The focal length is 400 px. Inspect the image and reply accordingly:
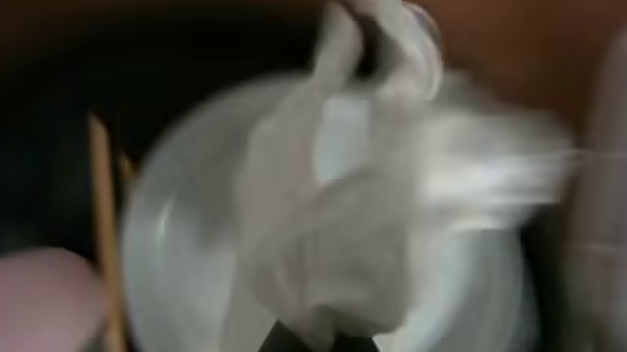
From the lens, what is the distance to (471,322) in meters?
0.209

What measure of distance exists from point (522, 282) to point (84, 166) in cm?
24.0

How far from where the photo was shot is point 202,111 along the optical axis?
206mm

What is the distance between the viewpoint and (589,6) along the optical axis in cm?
18.8

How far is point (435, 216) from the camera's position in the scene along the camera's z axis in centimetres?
20.0

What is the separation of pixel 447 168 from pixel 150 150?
0.154m

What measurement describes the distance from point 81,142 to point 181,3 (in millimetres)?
93

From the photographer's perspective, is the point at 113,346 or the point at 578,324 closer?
the point at 578,324

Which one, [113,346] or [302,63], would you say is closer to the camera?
[302,63]

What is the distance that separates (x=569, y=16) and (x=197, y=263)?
0.736 feet

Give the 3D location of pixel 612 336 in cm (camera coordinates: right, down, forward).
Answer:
(14.5, 7.8, 19.3)

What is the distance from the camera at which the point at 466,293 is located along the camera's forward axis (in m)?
0.207

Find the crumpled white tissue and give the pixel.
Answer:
(348,189)

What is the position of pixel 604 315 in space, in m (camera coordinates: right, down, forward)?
(0.142, 0.068, 0.194)

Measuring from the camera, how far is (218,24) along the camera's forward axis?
8.06 inches

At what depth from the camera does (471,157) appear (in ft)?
0.647

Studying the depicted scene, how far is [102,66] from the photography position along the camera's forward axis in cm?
21.0
